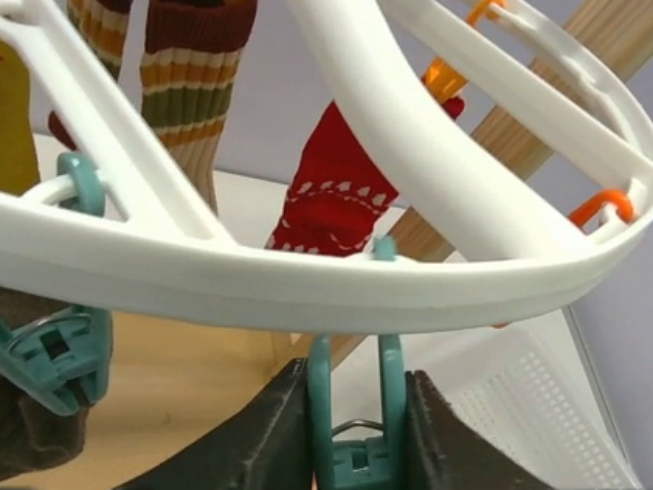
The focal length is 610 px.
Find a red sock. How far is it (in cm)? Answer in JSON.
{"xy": [340, 193], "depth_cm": 41.1}
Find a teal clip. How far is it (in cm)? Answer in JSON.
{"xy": [357, 472], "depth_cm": 12.8}
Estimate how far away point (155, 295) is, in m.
0.09
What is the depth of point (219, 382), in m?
0.62
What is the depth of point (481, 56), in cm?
21.4
